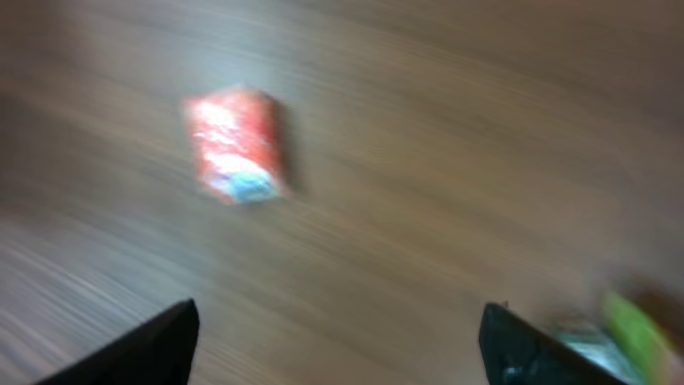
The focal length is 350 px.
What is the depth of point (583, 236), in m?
0.231
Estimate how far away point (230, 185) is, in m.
0.253
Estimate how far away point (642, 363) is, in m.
0.202
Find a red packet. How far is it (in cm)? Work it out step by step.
Position in the image: (229, 113)
Edge pixels: (196, 151), (275, 140)
Size in pixels = sqrt((275 - 196)**2 + (151 - 140)**2) = 80 px
Physical size ~ 6.0 cm
Distance = focal length * physical size / size in pixels = 350 * 6.0 / 80 = 26.2 cm
